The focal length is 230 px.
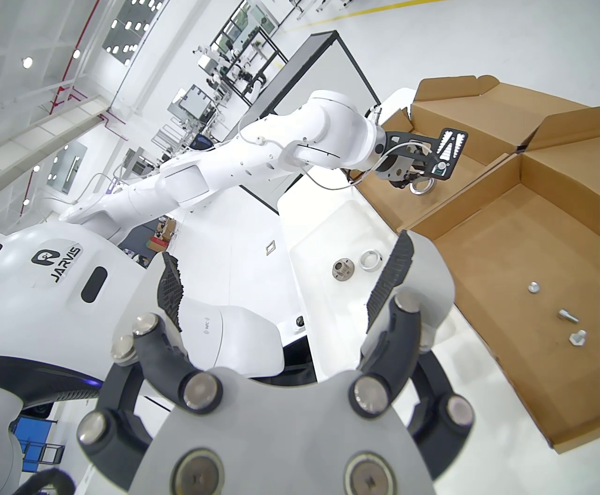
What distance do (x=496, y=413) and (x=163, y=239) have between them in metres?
5.261

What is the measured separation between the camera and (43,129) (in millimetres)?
4064

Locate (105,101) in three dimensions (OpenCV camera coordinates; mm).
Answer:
(-4191, -3274, 5114)

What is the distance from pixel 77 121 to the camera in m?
4.571

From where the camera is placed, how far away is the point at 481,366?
0.279 meters

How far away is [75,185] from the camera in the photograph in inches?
206.30

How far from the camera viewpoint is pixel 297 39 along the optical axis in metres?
3.931

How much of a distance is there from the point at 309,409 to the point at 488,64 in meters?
2.191

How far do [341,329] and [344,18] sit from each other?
5.340 metres

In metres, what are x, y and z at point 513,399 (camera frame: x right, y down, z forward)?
(0.283, 0.195, 0.240)

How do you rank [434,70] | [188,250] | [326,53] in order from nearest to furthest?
1. [326,53]
2. [434,70]
3. [188,250]

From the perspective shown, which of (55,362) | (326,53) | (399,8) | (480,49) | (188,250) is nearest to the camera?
(55,362)

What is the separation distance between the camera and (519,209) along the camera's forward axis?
1.073 ft

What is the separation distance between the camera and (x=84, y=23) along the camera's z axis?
156.04 inches

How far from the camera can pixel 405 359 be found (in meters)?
0.062

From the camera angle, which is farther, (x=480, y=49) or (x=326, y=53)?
(x=480, y=49)

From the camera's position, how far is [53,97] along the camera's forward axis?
14.722 feet

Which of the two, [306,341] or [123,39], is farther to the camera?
[123,39]

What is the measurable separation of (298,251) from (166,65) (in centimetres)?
608.4

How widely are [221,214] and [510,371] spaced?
4.128 meters

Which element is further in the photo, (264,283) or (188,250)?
(188,250)

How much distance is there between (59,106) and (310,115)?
713.0 centimetres

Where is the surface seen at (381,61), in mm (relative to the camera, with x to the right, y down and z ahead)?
(1069, -1940, 2303)
